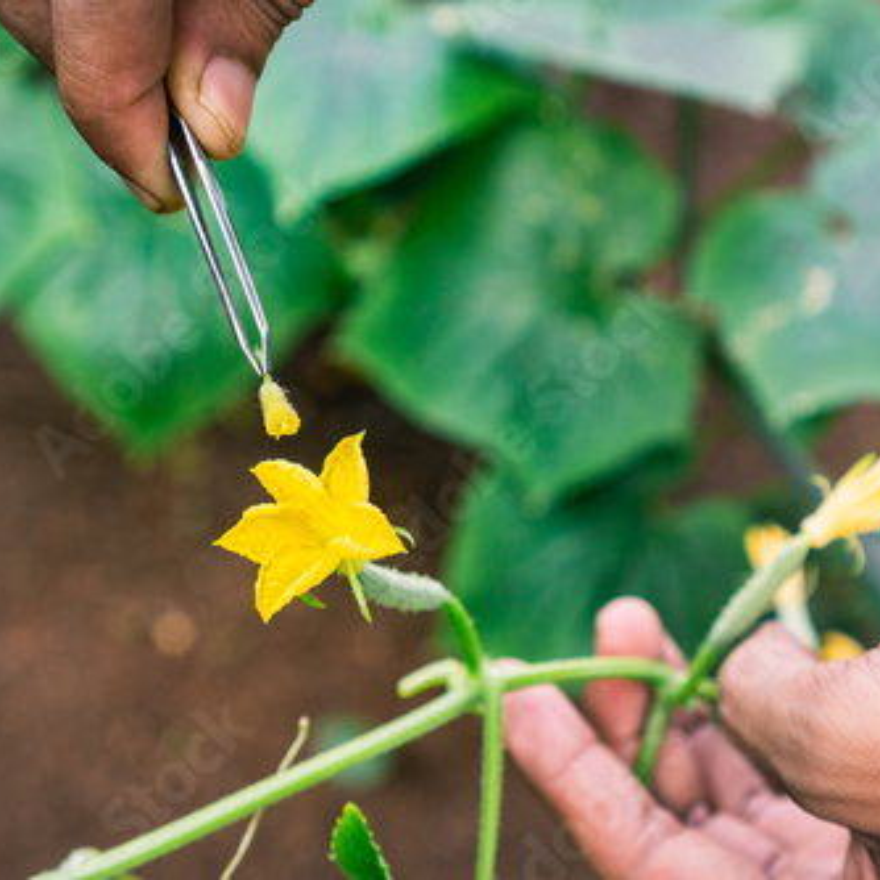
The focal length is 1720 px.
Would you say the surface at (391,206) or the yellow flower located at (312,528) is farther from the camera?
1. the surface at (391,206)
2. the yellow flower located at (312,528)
1
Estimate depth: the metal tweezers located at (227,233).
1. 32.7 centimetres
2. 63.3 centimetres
1
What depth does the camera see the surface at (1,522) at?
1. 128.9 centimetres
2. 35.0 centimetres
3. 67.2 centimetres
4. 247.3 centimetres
3
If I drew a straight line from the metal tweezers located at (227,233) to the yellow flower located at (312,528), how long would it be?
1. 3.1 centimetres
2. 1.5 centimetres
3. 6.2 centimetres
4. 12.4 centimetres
3
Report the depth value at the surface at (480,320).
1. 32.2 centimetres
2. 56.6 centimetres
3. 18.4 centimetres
2
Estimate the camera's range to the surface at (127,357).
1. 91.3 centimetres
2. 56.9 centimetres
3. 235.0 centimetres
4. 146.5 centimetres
2
